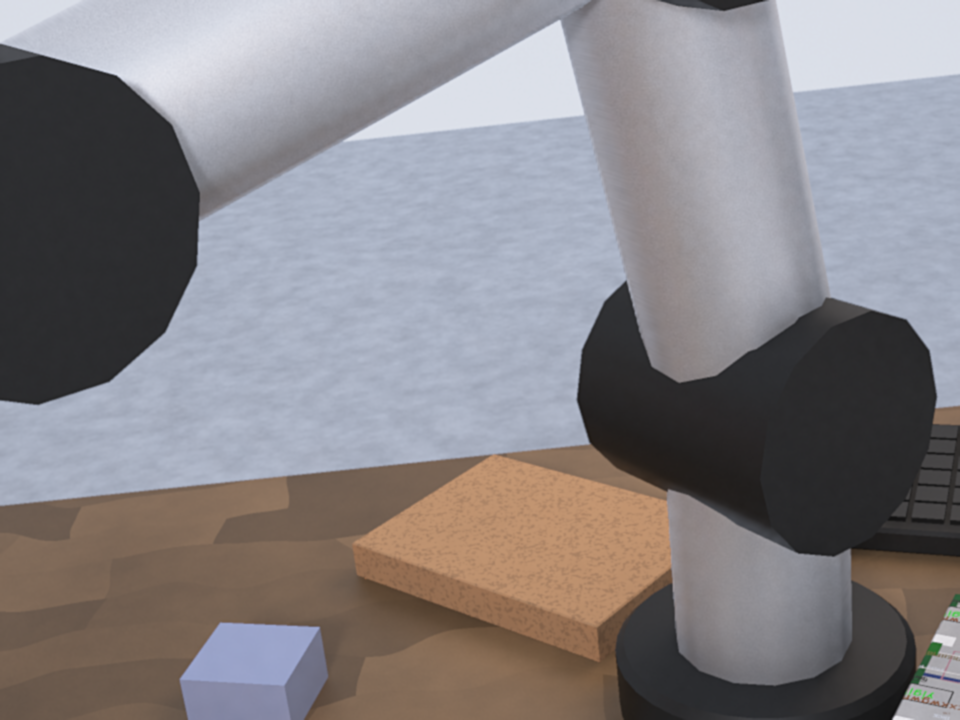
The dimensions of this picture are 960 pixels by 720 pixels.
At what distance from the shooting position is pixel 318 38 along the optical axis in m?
0.462

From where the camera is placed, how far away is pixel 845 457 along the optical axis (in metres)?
0.592

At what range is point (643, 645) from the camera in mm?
678

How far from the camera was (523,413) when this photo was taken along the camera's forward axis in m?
2.928

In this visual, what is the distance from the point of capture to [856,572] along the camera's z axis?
78.4 cm

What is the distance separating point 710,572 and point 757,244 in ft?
0.484

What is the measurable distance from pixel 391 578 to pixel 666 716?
0.712 feet

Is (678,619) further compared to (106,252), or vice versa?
(678,619)

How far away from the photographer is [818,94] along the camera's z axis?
494.7cm

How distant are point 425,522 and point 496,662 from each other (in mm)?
117

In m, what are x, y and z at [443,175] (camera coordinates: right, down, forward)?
(-0.107, -0.541, 4.535)

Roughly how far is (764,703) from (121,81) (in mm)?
365

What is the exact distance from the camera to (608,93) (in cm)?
54.1

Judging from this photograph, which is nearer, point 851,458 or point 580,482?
point 851,458

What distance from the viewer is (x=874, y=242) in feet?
11.811

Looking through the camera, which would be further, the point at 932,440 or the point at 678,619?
the point at 932,440

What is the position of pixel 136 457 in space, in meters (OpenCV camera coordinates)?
(-0.651, 0.185, 2.931)
